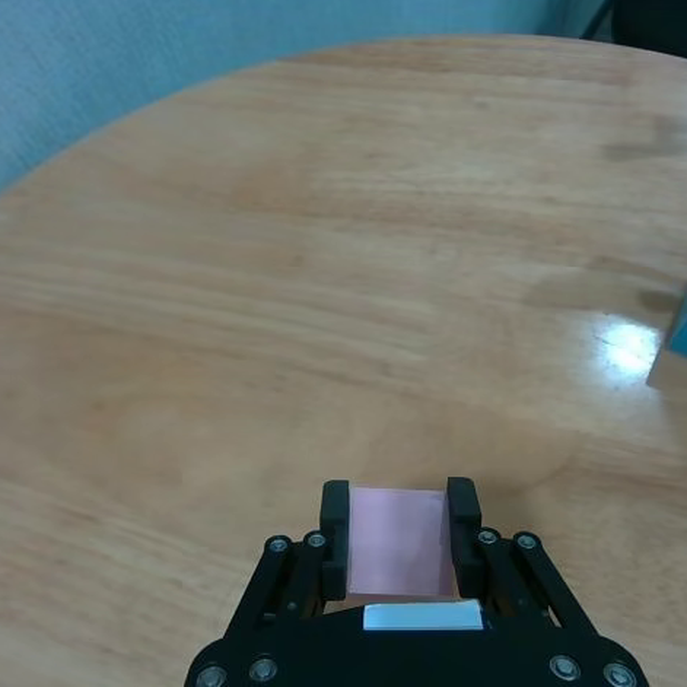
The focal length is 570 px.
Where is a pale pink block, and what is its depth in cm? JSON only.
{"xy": [400, 530], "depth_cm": 16.3}
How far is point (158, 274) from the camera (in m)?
0.277
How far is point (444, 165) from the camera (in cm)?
28.6
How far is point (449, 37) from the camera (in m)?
0.333
